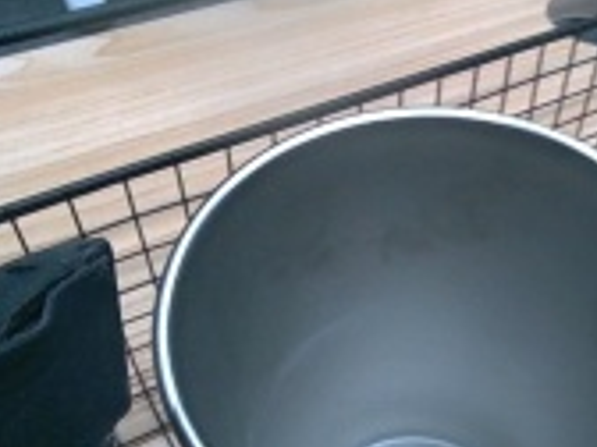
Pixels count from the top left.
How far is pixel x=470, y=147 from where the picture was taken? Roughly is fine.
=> 14 cm
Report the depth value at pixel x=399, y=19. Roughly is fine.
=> 36 cm
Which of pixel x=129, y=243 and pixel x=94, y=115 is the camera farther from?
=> pixel x=94, y=115
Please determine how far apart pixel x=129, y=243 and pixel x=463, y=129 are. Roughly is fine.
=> 16 cm
